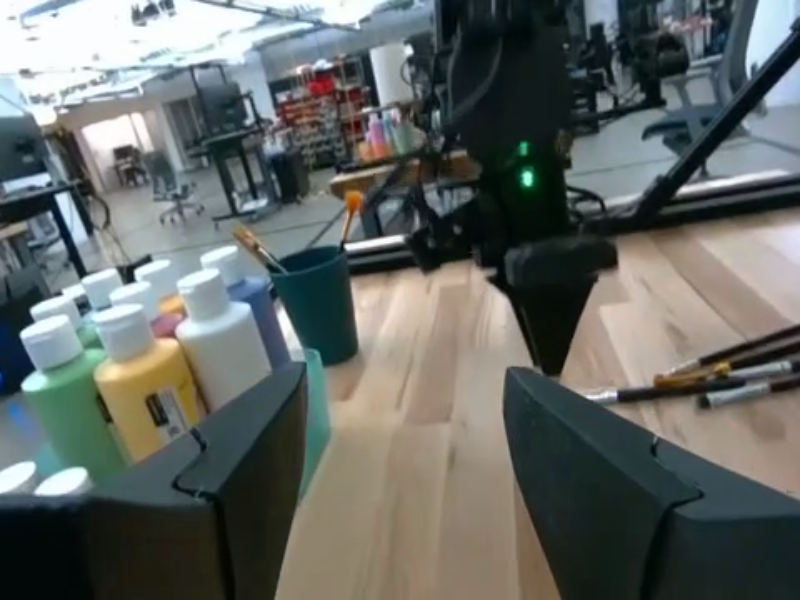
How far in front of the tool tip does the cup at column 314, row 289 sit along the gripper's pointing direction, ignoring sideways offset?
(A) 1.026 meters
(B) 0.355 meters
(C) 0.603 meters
B
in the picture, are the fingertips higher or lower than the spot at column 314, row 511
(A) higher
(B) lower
A
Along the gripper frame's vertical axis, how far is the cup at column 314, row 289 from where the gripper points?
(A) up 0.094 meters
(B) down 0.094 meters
B
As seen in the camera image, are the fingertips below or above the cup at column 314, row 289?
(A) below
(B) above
A
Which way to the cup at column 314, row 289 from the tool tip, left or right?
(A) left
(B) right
A
